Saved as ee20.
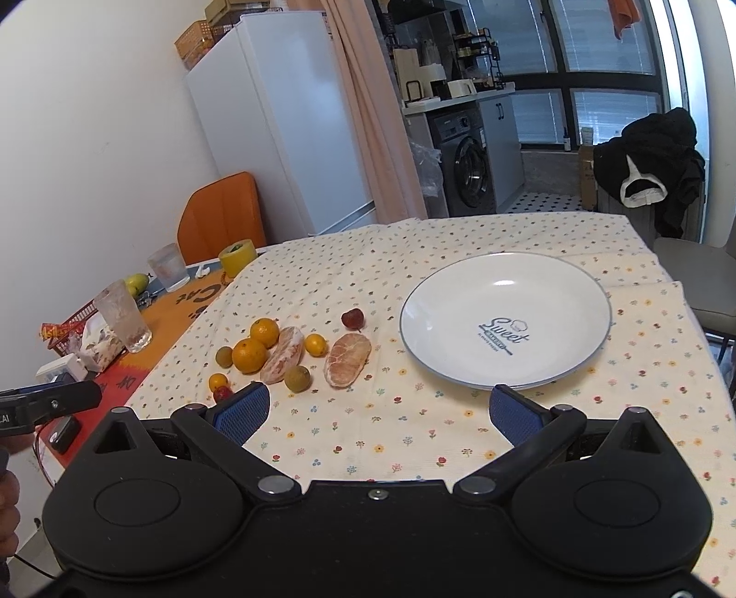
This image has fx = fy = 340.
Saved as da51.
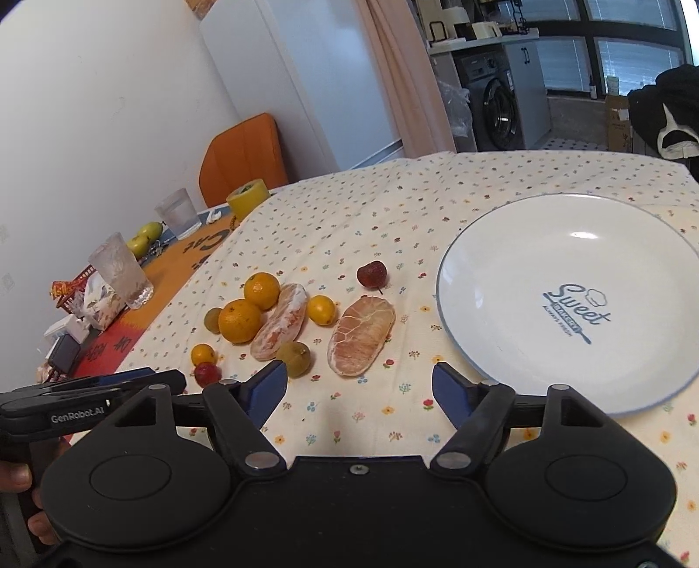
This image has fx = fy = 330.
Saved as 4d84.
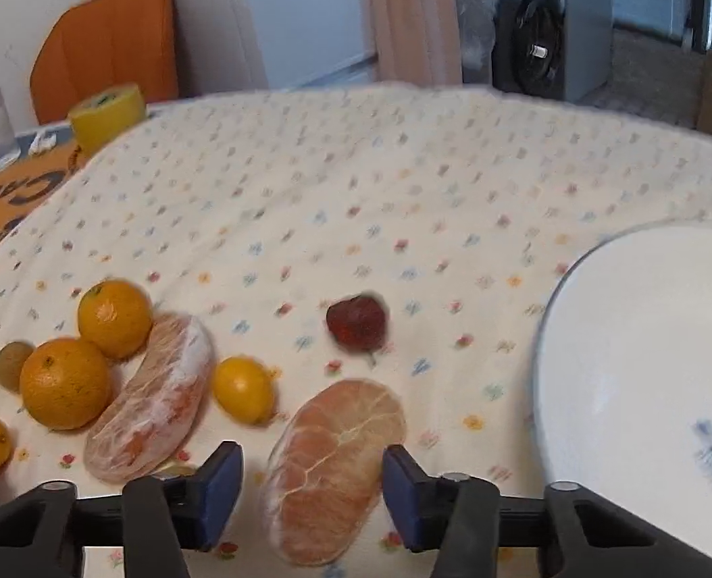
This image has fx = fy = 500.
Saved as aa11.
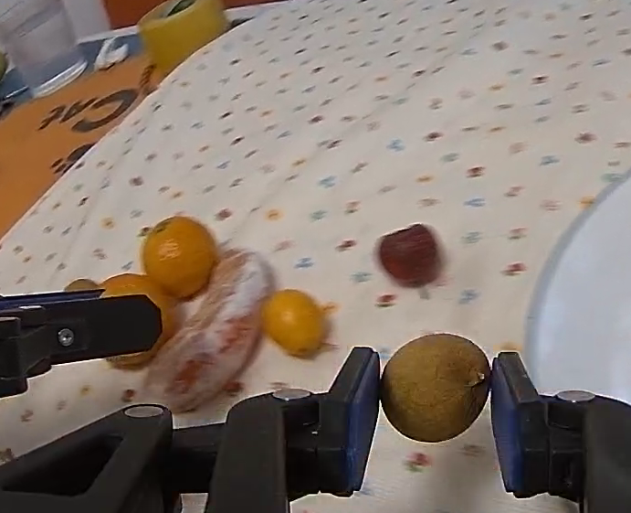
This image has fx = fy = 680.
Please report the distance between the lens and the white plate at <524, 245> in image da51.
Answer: about 24.4 cm
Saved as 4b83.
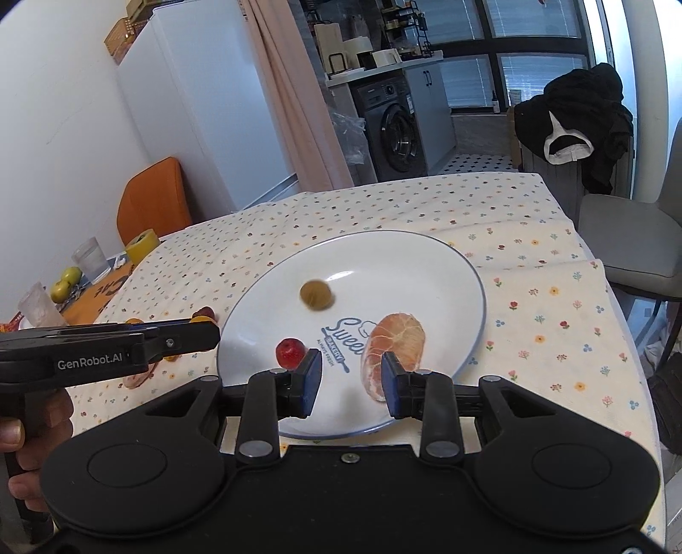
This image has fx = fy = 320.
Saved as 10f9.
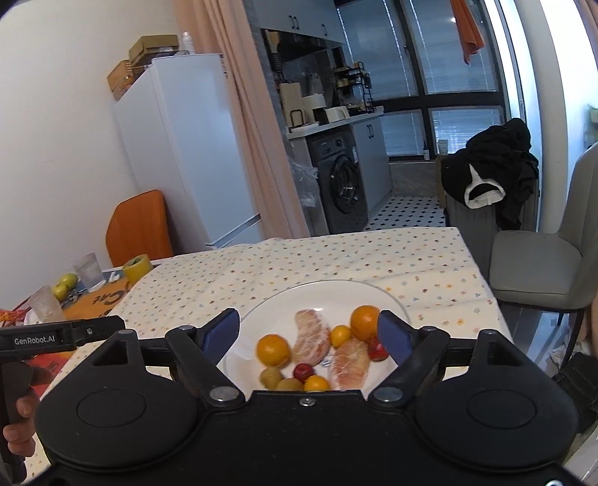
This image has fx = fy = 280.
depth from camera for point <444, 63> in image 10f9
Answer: about 192.6 cm
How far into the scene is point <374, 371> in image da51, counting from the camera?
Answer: about 22.7 cm
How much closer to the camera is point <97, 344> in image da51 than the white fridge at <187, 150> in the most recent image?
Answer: 57.9 cm
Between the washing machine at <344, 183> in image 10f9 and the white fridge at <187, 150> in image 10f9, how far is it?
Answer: about 122.0 cm
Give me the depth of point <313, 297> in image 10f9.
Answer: about 37.1 cm
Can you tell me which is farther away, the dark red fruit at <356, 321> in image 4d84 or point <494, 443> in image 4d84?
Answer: the dark red fruit at <356, 321> in image 4d84
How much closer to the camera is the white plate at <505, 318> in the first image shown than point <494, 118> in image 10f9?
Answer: 158.1 cm
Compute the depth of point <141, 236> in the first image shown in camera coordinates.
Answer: about 115.5 cm
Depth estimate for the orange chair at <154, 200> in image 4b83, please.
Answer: about 110.7 cm
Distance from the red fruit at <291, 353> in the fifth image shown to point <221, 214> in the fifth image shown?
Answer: about 104.8 cm
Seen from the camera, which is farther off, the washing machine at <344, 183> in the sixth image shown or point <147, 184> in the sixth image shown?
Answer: the washing machine at <344, 183> in the sixth image shown
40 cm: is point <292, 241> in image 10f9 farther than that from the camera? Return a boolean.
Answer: true
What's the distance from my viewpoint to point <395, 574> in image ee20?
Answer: about 3.7 cm
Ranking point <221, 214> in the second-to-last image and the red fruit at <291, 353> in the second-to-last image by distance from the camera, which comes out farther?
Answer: point <221, 214> in the second-to-last image
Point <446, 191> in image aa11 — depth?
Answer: about 32.1 cm
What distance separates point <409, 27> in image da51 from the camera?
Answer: about 92.9 cm
